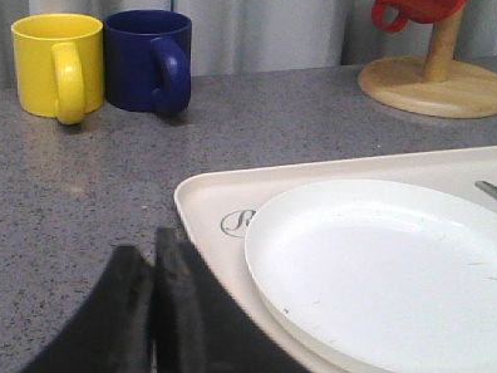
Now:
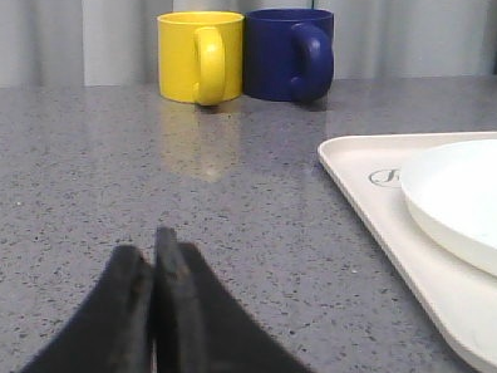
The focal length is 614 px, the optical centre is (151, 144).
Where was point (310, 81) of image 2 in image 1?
[169, 97]
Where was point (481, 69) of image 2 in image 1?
[329, 61]
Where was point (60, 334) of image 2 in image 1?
on the gripper
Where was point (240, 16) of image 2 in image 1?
[98, 25]
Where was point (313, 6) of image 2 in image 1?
[172, 6]
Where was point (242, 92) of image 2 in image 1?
[105, 100]
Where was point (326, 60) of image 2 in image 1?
[184, 79]
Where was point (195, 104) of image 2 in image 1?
[56, 121]
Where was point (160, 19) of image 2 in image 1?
[14, 29]
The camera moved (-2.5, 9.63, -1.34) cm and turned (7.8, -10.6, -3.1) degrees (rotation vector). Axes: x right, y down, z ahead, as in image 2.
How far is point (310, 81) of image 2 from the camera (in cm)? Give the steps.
Match in image 1: (169, 97)
Lens distortion: small
Without the rotation = (169, 97) rotated by (-7.8, 10.6, 3.1) degrees = (285, 185)
Shift in y = 185 - 81 = 104 px
Pixels from centre = 185 - 144 = 41 px
Depth = (focal length * move down - pixels from centre * move ahead) / shift = (614 * 9.63 - 41 * (-1.34)) / 104 = (5912.82 - (-54.94)) / 104 = 5967.76 / 104 = 57.4 cm
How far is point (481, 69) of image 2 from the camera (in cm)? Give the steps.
Match in image 1: (329, 61)
Lens distortion: small
Without the rotation = (329, 61) rotated by (-7.8, 10.6, 3.1) degrees = (461, 156)
Shift in y = 156 - 69 = 87 px
Pixels from centre = 156 - 144 = 12 px
Depth = (focal length * move down - pixels from centre * move ahead) / shift = (614 * 9.63 - 12 * (-1.34)) / 87 = (5912.82 - (-16.08)) / 87 = 5928.9 / 87 = 68.1 cm
